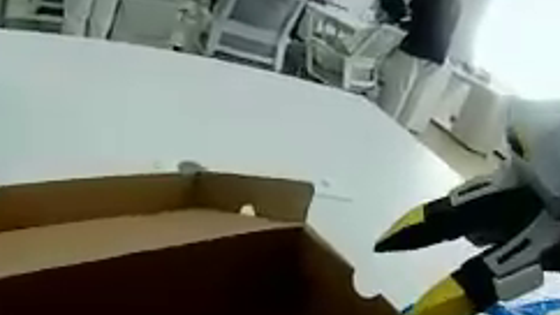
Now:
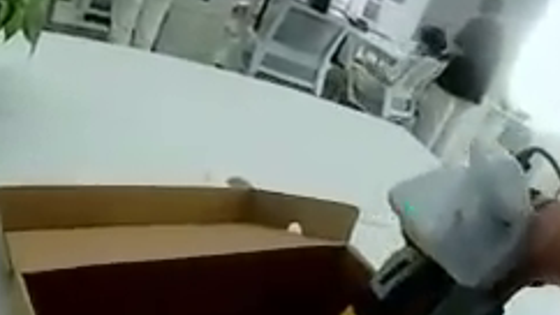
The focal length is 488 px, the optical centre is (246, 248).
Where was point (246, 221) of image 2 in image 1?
[193, 207]
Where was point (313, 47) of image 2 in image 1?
[270, 23]
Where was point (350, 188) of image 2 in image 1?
[305, 165]
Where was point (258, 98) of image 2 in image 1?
[213, 78]
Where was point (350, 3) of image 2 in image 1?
out of view
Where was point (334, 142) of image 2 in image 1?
[292, 117]
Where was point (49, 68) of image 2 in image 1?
out of view
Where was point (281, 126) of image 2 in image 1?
[235, 105]
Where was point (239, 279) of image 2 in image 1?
[185, 273]
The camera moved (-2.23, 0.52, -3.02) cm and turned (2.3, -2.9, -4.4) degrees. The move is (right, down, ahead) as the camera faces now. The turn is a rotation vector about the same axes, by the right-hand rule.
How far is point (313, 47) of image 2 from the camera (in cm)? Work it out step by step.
Same point in image 1: (270, 23)
Lens distortion: too large to triangulate
Depth: about 269.2 cm
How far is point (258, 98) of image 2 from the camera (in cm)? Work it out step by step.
Same point in image 1: (213, 78)
Lens distortion: too large to triangulate
Depth: about 101.6 cm
